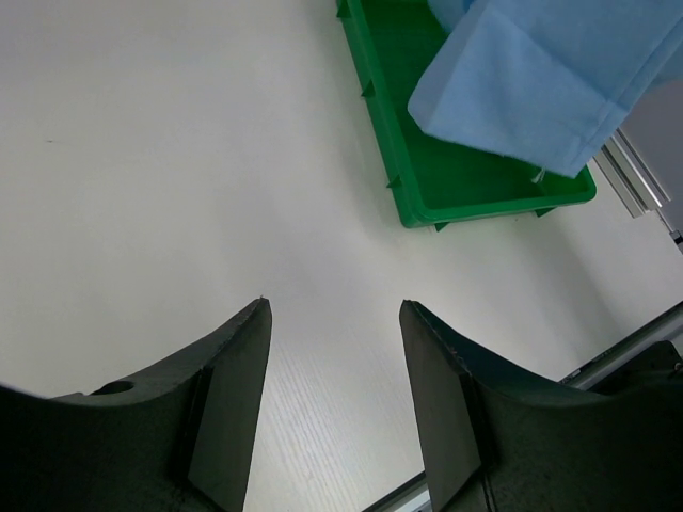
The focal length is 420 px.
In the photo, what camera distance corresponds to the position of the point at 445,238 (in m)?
0.475

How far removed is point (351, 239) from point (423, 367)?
328 mm

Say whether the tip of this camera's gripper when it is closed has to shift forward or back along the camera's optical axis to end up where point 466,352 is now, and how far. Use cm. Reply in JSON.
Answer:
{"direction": "back", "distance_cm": 5.3}

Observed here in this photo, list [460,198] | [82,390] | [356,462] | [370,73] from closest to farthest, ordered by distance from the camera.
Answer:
[82,390]
[356,462]
[370,73]
[460,198]

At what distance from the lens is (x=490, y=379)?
8.0cm

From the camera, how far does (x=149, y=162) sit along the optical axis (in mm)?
408

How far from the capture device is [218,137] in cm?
43.7

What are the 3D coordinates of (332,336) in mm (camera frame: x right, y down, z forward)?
(-10, 74, 402)

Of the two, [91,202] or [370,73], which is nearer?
[91,202]

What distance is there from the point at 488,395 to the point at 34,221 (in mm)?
419

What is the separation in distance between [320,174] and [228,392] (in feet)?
1.256

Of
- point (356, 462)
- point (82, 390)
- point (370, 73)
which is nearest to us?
point (82, 390)

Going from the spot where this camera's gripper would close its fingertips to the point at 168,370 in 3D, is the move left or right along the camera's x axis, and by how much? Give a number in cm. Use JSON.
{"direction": "left", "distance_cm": 3.4}

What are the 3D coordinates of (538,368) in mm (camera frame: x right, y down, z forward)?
(215, 120, 455)

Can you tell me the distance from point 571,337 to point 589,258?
115mm

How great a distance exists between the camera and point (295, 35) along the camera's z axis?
0.512m

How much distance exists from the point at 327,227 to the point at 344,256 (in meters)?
0.036

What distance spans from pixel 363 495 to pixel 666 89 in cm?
61.2

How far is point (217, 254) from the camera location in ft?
1.302

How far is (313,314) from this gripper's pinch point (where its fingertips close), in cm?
25.8

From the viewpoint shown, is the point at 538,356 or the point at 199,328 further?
the point at 538,356

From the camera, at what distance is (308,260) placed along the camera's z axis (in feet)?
1.380

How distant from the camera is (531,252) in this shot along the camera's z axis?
50.5cm

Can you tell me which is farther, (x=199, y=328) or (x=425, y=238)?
(x=425, y=238)

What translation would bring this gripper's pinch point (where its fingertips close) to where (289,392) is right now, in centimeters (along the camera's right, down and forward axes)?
(-4.6, 10.0, 22.6)

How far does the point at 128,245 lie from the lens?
377 mm

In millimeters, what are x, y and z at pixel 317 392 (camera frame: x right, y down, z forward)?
(-24, 121, 382)
